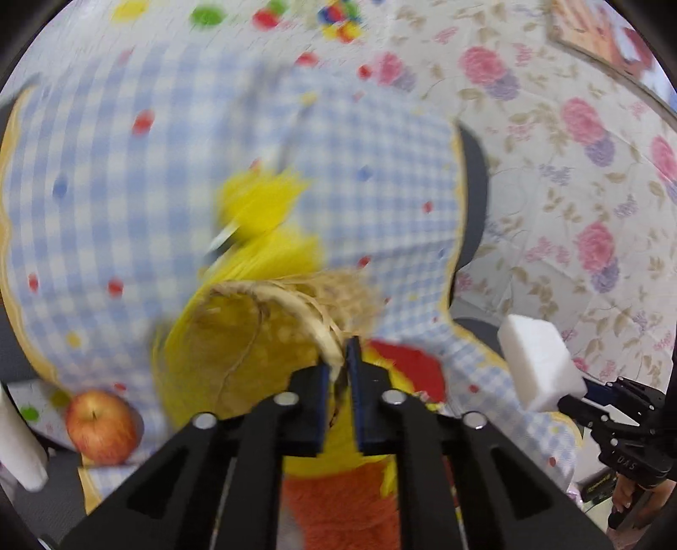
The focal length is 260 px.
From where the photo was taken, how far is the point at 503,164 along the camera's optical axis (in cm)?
44.5

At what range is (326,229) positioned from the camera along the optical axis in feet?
0.855

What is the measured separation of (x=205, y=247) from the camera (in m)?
0.177

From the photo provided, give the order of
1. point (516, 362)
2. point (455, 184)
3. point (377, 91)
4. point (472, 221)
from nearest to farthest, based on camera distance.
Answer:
point (516, 362) < point (377, 91) < point (455, 184) < point (472, 221)

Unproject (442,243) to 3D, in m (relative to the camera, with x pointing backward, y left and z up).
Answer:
(-0.388, -0.167, 0.067)

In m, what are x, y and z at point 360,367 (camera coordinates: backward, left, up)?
(-0.097, -0.009, -0.032)

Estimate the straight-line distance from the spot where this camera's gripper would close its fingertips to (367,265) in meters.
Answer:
0.202

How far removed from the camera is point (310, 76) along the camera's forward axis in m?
0.203

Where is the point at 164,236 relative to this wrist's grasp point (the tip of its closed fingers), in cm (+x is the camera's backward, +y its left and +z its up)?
(-2.6, 12.5, 7.0)

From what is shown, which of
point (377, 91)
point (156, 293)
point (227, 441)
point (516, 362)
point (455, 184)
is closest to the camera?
point (227, 441)

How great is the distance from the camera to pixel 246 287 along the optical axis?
12.2 centimetres

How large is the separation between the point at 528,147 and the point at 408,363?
529mm

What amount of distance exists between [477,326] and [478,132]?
42.6 centimetres

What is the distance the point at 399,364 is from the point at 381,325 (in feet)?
0.491

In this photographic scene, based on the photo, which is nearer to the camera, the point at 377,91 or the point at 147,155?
the point at 147,155

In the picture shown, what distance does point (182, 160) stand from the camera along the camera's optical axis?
5.74 inches

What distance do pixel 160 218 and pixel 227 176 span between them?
58 millimetres

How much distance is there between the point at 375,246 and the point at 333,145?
0.131 m

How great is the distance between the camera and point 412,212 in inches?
12.93

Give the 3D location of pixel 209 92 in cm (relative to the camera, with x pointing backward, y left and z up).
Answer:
(-13.9, 9.7, 14.6)

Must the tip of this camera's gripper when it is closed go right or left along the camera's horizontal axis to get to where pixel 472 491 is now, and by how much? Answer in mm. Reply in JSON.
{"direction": "right", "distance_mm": 35}

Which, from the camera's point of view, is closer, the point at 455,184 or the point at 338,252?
the point at 338,252

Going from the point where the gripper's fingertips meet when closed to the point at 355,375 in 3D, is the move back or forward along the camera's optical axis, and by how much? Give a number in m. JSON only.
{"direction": "back", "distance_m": 0.038}

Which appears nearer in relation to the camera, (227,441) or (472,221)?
(227,441)

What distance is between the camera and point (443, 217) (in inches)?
14.47

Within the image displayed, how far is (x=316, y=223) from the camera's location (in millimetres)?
251

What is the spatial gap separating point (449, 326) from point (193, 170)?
1.411 feet
